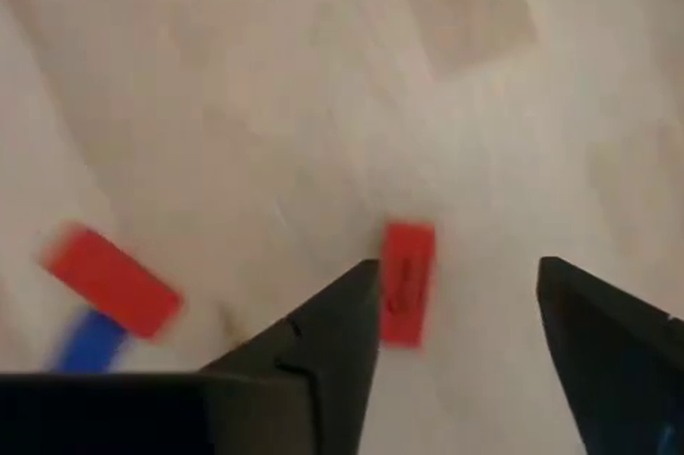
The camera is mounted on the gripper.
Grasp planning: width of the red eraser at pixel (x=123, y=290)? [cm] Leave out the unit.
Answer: 2.3
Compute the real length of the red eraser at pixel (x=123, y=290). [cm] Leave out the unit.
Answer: 5.0
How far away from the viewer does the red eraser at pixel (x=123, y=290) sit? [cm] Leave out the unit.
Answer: 18.1
